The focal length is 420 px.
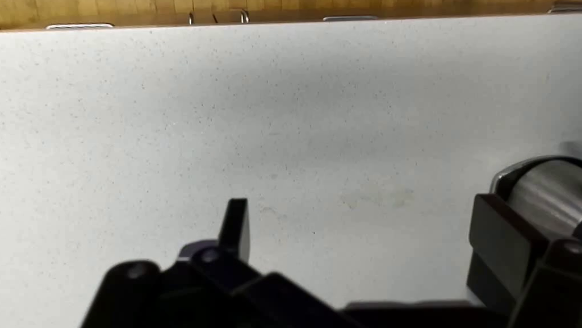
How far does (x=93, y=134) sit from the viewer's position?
578 millimetres

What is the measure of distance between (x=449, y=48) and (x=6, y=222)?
2.310 feet

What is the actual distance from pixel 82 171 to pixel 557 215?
2.362 ft

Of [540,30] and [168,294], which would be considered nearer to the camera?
[168,294]

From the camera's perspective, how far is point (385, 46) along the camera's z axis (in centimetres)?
61.0

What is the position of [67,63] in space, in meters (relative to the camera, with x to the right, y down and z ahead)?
(-0.289, -0.130, 0.536)

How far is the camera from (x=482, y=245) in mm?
154

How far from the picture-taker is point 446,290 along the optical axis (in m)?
0.827

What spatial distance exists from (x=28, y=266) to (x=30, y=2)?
0.998 metres

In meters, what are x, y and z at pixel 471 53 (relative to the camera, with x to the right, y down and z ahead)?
(0.272, -0.167, 0.640)

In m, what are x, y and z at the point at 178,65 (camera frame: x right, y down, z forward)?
(-0.153, -0.134, 0.564)

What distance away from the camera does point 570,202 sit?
0.650m

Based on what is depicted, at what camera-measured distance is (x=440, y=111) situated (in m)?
0.669

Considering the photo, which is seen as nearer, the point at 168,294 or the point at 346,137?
the point at 168,294

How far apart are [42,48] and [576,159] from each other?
0.854 m

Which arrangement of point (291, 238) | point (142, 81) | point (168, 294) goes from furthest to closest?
point (291, 238) > point (142, 81) > point (168, 294)

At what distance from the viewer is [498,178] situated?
0.736m

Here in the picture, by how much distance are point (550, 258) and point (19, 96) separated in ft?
2.011

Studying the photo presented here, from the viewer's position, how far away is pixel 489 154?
0.718m

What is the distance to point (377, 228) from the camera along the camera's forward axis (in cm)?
73.6

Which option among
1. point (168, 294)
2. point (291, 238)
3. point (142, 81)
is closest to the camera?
point (168, 294)

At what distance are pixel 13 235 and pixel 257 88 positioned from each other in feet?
1.391

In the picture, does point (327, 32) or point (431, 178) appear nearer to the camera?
point (327, 32)
